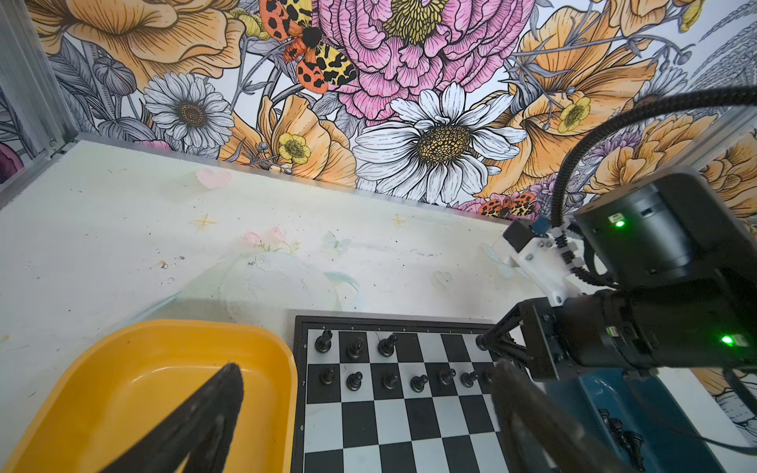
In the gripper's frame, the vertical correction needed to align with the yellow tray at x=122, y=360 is 10.7 cm down.
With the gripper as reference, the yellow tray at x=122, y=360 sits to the left.
